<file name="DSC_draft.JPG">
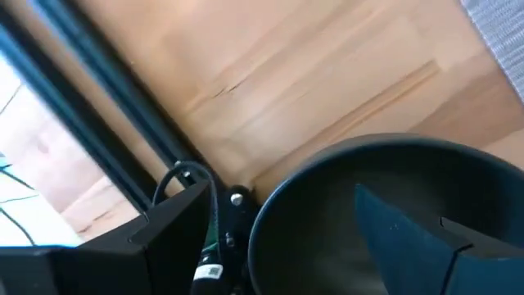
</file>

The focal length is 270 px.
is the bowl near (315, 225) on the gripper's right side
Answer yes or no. Yes
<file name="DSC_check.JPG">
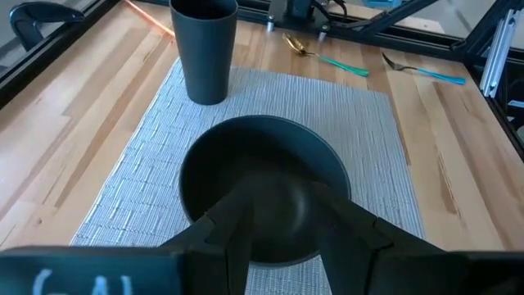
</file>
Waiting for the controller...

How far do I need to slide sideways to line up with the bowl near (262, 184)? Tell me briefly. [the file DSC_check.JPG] For the bowl near (262, 184): 1.3 cm to the left.
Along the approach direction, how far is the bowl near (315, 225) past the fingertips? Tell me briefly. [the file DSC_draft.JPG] Something like 6.5 cm.
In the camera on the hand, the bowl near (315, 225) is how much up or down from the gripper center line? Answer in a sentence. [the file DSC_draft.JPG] Jog 6.2 cm down.
